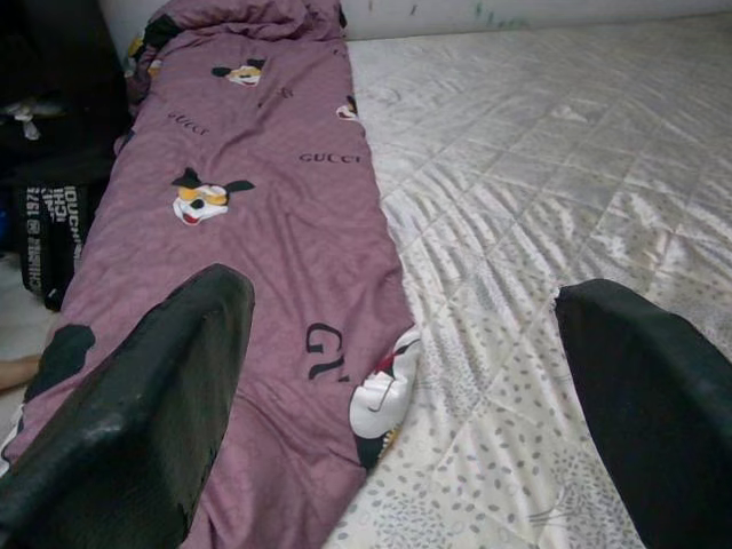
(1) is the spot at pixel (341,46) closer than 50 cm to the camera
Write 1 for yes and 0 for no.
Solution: 0
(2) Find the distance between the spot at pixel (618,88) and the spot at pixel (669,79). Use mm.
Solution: 147 mm or so.
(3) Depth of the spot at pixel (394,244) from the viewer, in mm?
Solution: Around 634 mm.
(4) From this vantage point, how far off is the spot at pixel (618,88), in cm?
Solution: Maybe 103.2 cm.
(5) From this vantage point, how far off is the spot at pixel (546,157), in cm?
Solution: The spot at pixel (546,157) sits about 81.7 cm away.
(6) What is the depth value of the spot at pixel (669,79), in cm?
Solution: The depth is 107.0 cm.
